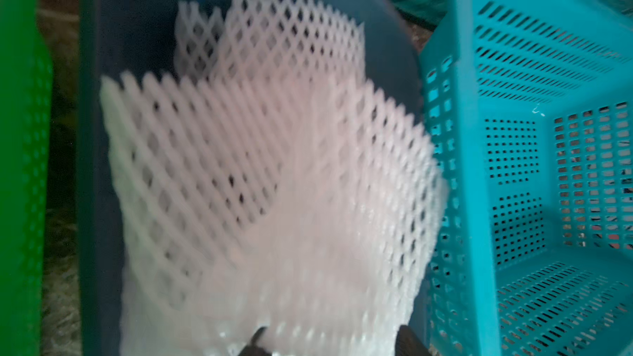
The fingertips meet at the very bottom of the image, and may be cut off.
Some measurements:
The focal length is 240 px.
[INFO] Tool tip up/down in camera frame to the blue basket @ (549, 113): up
[INFO] the blue basket @ (549, 113) along-axis offset from the fingertips: 11 inches
[INFO] the blue basket @ (549, 113) left/right of gripper: right
